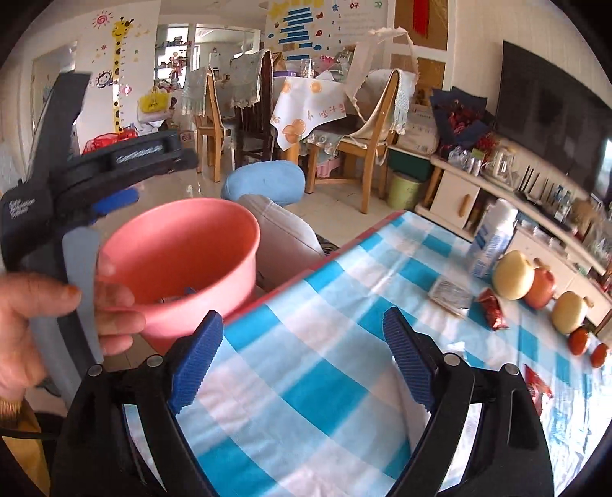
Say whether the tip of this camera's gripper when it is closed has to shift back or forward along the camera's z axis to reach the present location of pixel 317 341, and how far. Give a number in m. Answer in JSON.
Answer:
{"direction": "forward", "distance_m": 0.091}

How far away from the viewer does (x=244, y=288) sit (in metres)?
0.241

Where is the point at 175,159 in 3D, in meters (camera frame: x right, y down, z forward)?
(-0.074, -0.052, 0.115)

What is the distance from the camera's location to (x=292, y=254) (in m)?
0.355

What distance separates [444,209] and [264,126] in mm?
1192

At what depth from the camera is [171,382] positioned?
0.200 ft

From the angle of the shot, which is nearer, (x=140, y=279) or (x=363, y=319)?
(x=363, y=319)

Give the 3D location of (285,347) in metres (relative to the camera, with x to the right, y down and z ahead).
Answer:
(-0.017, 0.094, 0.210)

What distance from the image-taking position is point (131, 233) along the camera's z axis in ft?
0.887

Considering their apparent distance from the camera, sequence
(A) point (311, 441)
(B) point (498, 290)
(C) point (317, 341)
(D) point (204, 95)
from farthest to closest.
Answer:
(D) point (204, 95), (B) point (498, 290), (C) point (317, 341), (A) point (311, 441)

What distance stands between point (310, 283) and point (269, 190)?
1.302 ft

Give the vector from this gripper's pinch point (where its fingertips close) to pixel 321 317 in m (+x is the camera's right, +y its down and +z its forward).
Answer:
(0.019, 0.036, 0.115)

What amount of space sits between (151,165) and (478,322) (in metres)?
0.382

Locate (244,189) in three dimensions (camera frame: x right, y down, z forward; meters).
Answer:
(-0.142, -0.149, 0.551)

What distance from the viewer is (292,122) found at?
115.3cm

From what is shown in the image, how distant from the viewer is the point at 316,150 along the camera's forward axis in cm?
140.1

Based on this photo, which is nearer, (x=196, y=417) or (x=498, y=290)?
(x=196, y=417)

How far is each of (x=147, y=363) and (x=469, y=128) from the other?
1.515 metres

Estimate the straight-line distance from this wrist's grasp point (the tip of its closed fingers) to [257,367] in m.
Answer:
0.101

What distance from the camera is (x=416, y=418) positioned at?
0.147m

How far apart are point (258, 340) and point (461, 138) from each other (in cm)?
146.8

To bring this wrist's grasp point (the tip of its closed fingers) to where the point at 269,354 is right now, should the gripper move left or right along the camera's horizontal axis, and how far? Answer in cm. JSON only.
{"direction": "left", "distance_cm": 3.2}

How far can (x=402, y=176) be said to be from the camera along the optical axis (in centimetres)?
139.3

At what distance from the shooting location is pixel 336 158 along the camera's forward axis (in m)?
1.785

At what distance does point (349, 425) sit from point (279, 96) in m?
1.305

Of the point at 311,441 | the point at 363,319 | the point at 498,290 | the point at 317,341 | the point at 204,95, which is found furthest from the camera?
the point at 204,95

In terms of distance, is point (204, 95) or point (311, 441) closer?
point (311, 441)
